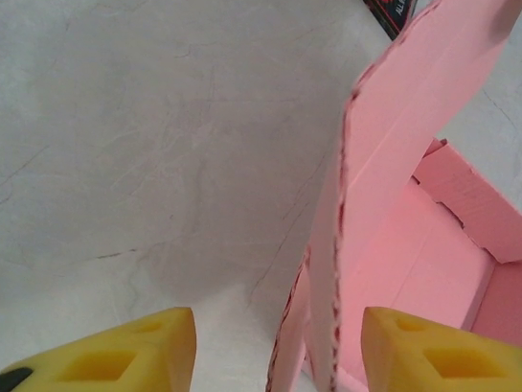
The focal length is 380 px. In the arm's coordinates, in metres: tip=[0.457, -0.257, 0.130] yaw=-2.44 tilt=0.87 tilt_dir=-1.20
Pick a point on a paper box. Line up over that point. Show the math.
Paper box: at (413, 235)
Where the gripper would land: (199, 327)
Gap right in the picture: about 0.137 m
Gap up in the picture: about 0.057 m
Picture right, in the arm's axes = (cos(yaw), sin(yaw)) = (cos(-2.44), sin(-2.44)) = (-0.764, -0.645)
Picture up, in the arm's axes = (-sin(yaw), cos(yaw)) = (0.645, -0.764)
Move = gap right * picture right + gap up * picture up = 0.137 * (-0.764, -0.645) + 0.057 * (0.645, -0.764) = (-0.068, -0.132) m
New position = tip + move = (0.457, -0.257) + (-0.068, -0.132) = (0.389, -0.389) m
Distance to move = sqrt((-0.068)^2 + (-0.132)^2) = 0.148 m
Lined up before the move (within 0.02 m)? 0.148 >= 0.02, so no
